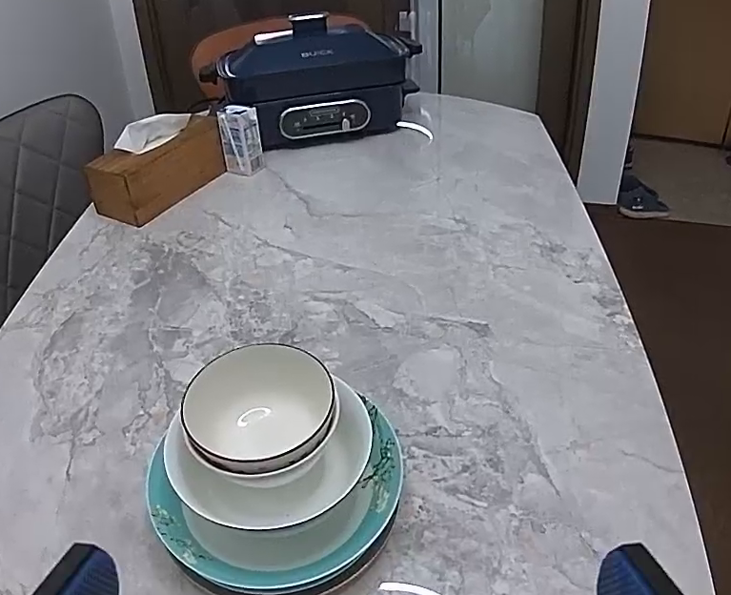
Can you estimate how far the surface at (328, 188) is from the surface at (371, 284)? Use metres. Round it. Answer: 0.26 m.
Looking at this photo, what's the depth of the surface at (371, 284)? Use metres. Round it. Answer: 0.71 m.
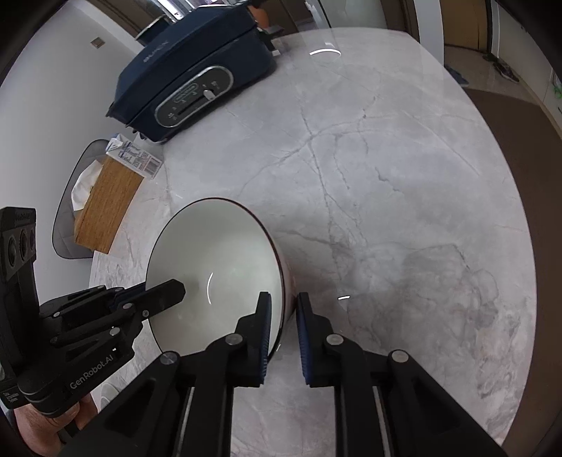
Can you estimate how far the surface at (247, 145) is from the surface at (153, 242)? Use metres. Round it. Answer: 0.19 m.
Looking at this photo, what's the depth of the surface at (247, 145)? Use metres. Round it. Answer: 0.26 m.
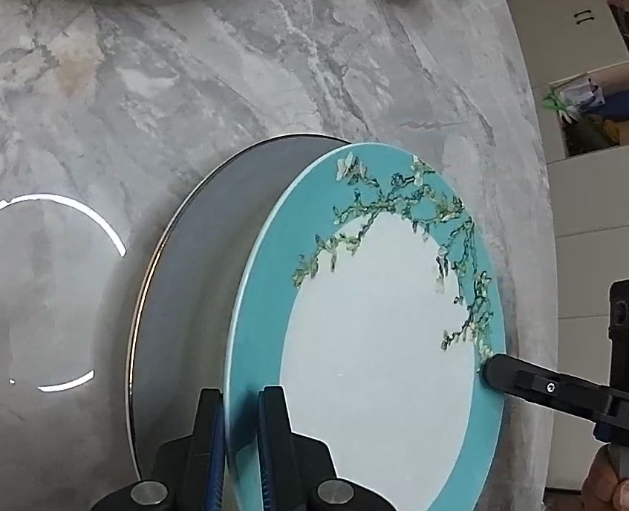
Can you estimate how far the surface at (76, 179) is from the surface at (51, 97)? Use metres. Round it. Answer: 0.03 m.
Looking at this photo, what's the depth of the surface at (51, 97)? Use metres. Round it. Answer: 0.13 m.
